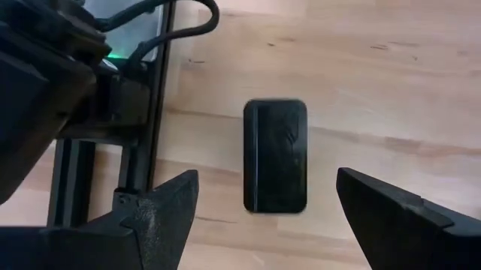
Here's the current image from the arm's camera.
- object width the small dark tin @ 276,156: 3 centimeters
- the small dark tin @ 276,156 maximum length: 6 centimeters
